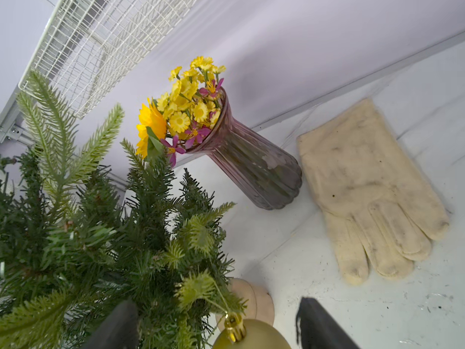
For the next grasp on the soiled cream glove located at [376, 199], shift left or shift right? right
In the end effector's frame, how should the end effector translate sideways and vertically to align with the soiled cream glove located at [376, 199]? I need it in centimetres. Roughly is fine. 22 cm right, 9 cm down
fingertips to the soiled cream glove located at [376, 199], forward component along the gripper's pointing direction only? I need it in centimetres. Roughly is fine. 22 cm
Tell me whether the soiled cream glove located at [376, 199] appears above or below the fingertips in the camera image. above
